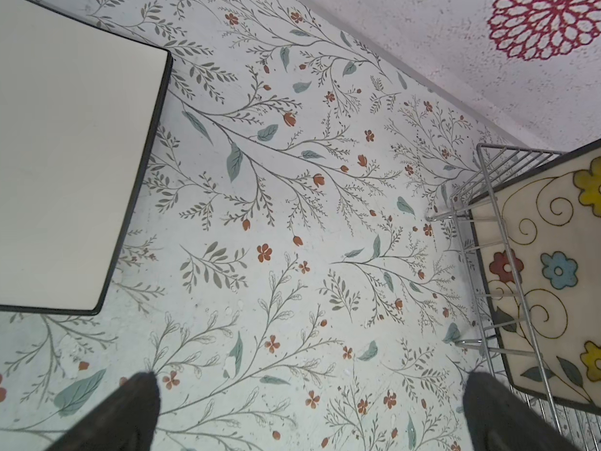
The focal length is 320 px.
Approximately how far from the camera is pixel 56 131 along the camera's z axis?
9.89 inches

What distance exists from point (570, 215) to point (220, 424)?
0.35 meters

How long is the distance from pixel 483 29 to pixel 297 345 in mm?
497

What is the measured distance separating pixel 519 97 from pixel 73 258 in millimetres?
688

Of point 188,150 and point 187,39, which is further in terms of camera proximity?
point 187,39

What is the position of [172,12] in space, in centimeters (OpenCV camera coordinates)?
(-13.5, -21.3, 33.7)

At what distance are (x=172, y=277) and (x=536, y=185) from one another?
1.182 ft

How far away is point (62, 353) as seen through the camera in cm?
24.1

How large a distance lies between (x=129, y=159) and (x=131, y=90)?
58 millimetres

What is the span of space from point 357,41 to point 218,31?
0.21 metres

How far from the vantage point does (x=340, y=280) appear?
0.35 metres

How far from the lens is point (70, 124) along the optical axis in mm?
256

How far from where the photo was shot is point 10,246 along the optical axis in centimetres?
22.5

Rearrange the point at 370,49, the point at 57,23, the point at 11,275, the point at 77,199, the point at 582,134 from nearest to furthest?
the point at 11,275
the point at 77,199
the point at 57,23
the point at 370,49
the point at 582,134

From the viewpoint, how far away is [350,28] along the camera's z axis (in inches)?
18.14

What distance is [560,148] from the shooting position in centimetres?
65.4

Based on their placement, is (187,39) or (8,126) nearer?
(8,126)

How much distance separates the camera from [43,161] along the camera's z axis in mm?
244

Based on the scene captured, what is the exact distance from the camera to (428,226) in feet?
1.42

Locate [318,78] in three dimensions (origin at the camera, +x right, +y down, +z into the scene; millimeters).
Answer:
(23, -178, 406)

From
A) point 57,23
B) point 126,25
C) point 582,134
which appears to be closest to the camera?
point 57,23

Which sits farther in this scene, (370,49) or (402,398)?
(370,49)

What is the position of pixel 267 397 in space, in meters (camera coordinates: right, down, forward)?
(-0.029, 0.141, 0.295)
